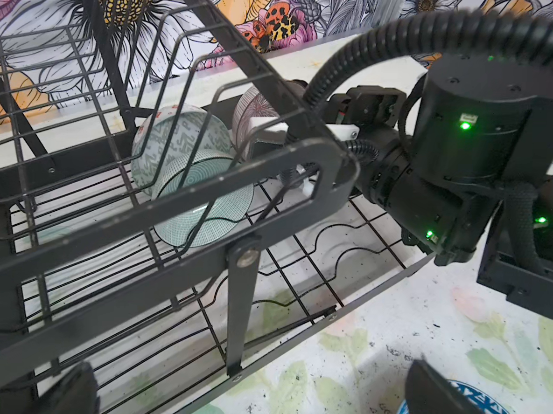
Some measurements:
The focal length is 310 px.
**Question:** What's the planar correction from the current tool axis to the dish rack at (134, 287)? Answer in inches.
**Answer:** left: 1.3 / up: 1.1

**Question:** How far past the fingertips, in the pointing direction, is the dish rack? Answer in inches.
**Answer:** 0.3

